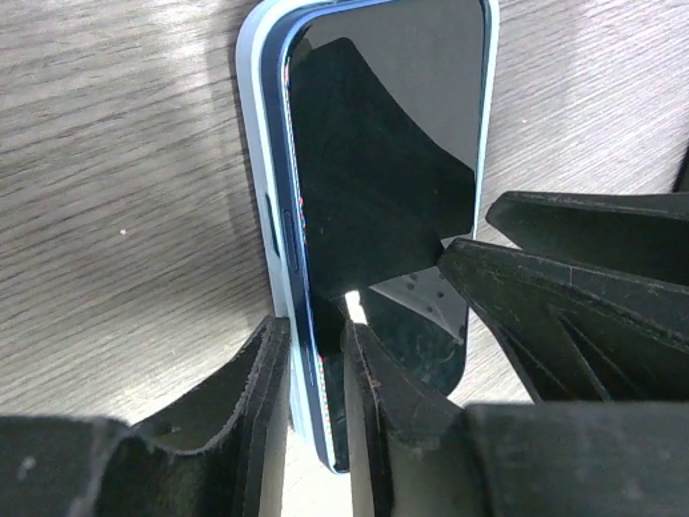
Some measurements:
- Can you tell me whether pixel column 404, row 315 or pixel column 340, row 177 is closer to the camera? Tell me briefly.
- Pixel column 340, row 177, it seems.
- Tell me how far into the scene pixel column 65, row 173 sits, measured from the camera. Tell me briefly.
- Depth: 106 mm.
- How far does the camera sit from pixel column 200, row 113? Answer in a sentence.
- I'd say 118 mm.
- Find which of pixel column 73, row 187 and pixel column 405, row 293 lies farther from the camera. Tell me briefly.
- Pixel column 405, row 293.
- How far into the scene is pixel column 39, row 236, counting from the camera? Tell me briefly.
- Looks like 108 mm.
